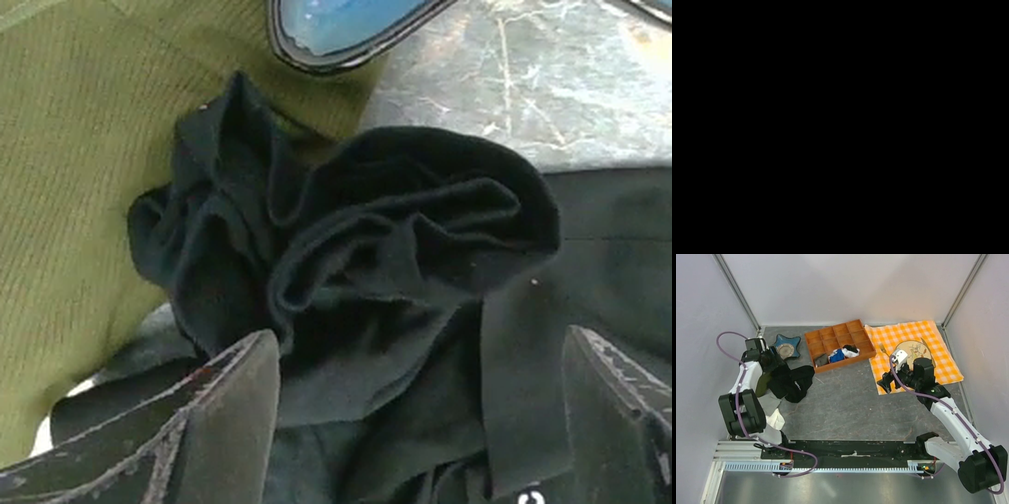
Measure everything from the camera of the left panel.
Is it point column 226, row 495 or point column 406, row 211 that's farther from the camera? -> Point column 406, row 211.
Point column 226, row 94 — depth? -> 18.3 cm.
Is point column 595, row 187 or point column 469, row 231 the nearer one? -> Point column 469, row 231.
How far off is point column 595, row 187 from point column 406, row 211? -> 9.9 cm.
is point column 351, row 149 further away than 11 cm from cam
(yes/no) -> Yes.
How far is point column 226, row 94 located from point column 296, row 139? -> 2.8 cm.
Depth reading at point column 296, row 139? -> 20.5 cm.
